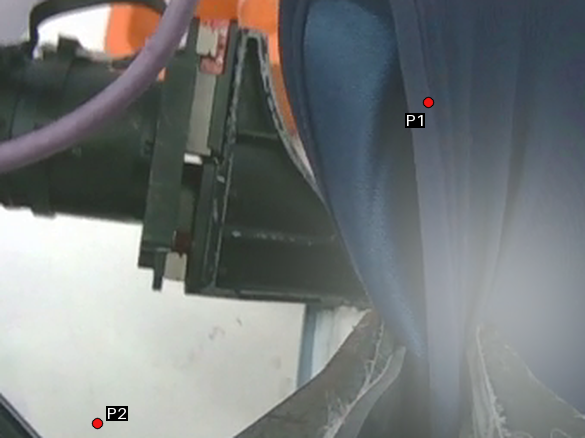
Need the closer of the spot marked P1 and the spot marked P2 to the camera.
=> Should be the spot marked P1.
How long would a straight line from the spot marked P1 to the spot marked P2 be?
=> They're about 0.405 metres apart.
